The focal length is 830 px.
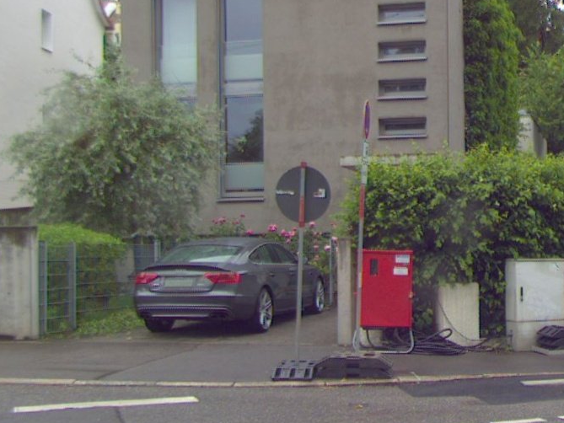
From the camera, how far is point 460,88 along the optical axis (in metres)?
20.3

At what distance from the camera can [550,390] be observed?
7911mm

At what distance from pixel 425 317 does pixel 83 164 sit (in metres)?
7.44

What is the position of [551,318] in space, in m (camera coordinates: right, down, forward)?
(3.68, 1.42, 10.93)

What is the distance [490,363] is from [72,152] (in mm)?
9382

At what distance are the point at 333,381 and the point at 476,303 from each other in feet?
11.3

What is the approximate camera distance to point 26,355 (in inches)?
411

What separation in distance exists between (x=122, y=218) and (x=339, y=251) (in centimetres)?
857

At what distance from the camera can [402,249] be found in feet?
34.8

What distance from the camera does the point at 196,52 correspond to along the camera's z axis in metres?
20.3

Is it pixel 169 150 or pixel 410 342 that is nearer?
pixel 410 342

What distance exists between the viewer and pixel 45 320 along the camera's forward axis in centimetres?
1369

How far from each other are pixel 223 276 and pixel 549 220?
4.71 m

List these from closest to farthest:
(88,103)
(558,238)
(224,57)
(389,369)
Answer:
(389,369) → (558,238) → (88,103) → (224,57)

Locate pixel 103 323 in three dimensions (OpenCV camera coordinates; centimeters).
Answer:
(-268, 168, 1373)

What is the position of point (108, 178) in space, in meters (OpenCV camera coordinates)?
(-2.99, -0.56, 15.97)

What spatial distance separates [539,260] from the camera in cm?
1098

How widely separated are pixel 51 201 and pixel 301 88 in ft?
19.7

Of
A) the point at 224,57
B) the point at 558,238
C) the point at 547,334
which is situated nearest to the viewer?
the point at 547,334

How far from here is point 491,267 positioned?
11.3m

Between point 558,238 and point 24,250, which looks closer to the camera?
point 558,238

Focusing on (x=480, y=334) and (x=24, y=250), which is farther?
(x=24, y=250)

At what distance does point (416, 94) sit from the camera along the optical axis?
18349mm
